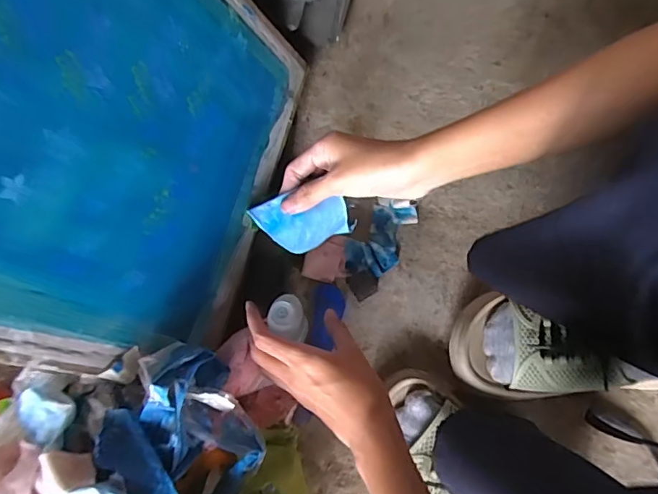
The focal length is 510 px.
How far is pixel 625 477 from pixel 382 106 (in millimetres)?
444

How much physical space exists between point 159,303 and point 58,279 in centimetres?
8.8

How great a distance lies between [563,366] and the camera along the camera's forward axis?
44.5cm

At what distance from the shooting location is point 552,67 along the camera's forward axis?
0.59 m

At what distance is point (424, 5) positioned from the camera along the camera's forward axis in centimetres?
60.7

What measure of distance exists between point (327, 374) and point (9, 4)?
323 mm

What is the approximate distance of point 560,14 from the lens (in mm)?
602

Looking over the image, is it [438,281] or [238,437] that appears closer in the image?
[238,437]

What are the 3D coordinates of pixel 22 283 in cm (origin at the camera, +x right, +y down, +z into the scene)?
(-20.2, 2.4, 33.0)

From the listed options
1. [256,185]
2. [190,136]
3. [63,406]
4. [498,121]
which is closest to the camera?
[498,121]

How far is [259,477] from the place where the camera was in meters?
0.41

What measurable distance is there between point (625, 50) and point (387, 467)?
30.2 cm

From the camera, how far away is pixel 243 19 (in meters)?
0.46

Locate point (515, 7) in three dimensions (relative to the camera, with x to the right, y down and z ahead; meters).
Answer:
(0.223, -0.286, 0.611)

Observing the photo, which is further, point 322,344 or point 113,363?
point 322,344

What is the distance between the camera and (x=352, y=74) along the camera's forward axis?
0.58m

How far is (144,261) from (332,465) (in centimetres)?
26.1

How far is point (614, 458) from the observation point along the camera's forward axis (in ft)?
1.61

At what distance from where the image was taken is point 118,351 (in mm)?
394

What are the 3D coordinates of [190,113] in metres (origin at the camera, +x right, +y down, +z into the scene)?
(-0.119, -0.114, 0.433)

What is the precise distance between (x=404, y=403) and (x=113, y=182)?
31.3cm

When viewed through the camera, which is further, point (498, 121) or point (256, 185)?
point (256, 185)

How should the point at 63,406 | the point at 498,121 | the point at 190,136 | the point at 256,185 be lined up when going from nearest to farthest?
the point at 498,121 < the point at 63,406 < the point at 190,136 < the point at 256,185
